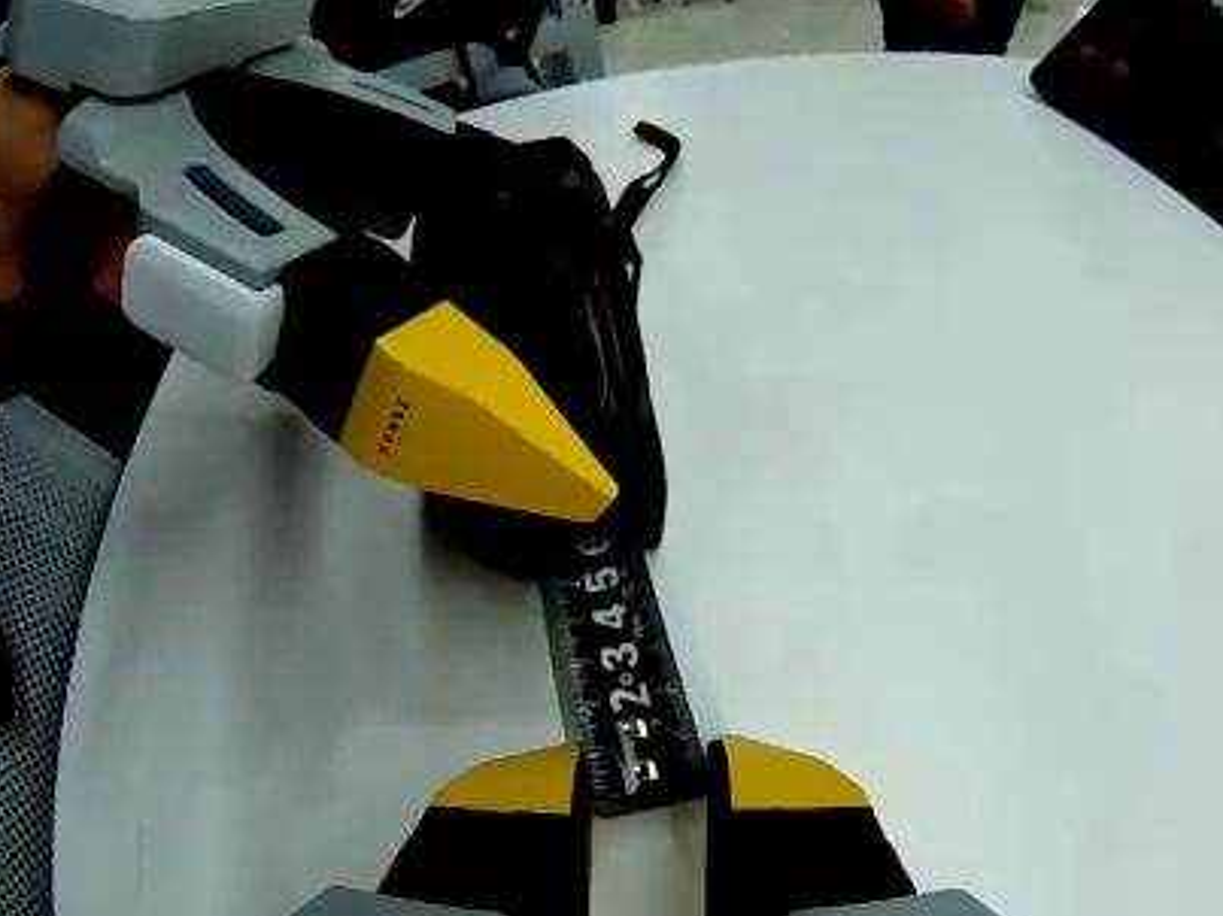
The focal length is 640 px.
Question: 10 mm of clearance, enough for the tape measure? True or false?
Answer: false

Question: Looking at this photo, what's the depth of the tape measure? Answer in millimeters. Number only.
Answer: 116

